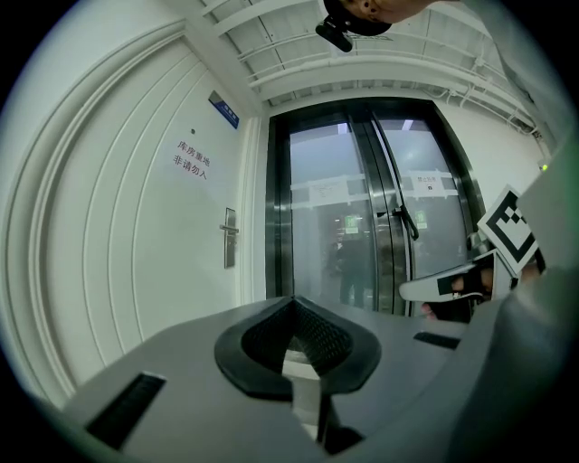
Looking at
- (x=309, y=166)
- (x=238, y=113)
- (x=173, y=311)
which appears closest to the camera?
(x=173, y=311)

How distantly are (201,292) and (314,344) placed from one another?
0.634 m

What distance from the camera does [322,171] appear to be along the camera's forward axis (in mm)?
1108

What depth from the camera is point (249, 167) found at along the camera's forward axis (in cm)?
87.7

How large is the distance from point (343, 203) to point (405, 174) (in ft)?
1.948

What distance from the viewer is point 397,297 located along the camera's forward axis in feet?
2.526

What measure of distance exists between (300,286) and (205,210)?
0.859 metres

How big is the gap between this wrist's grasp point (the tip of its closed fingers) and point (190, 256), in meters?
0.573

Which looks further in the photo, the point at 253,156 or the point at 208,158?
the point at 253,156

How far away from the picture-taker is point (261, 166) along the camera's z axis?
104.5 cm

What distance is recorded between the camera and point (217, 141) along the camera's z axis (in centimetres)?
63.8

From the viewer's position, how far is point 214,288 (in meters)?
0.593

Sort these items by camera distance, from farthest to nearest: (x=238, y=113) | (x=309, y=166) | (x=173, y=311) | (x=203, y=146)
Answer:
1. (x=309, y=166)
2. (x=238, y=113)
3. (x=203, y=146)
4. (x=173, y=311)

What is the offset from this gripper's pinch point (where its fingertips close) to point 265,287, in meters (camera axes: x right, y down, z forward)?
(-0.196, 0.372, 0.874)

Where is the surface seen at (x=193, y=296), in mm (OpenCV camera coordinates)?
(-409, 275, 472)

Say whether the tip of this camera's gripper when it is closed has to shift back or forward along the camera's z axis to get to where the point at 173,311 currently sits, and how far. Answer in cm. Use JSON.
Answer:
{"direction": "forward", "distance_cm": 26.4}

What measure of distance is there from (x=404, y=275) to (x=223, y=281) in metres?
1.170

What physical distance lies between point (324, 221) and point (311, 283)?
49.9cm

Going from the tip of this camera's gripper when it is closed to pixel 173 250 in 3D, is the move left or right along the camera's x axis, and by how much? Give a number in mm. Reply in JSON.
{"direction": "left", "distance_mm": 451}

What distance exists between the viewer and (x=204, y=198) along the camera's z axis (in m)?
0.582

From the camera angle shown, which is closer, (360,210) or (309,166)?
(360,210)

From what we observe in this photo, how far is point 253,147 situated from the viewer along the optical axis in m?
0.919

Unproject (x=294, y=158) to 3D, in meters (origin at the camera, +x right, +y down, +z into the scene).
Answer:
(0.040, -0.697, 1.219)

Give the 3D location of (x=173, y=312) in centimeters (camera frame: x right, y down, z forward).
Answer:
(-44.0, 30.6, 37.3)

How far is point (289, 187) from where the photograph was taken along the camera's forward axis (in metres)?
1.183

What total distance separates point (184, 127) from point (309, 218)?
98.5 cm

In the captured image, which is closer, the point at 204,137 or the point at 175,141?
the point at 175,141
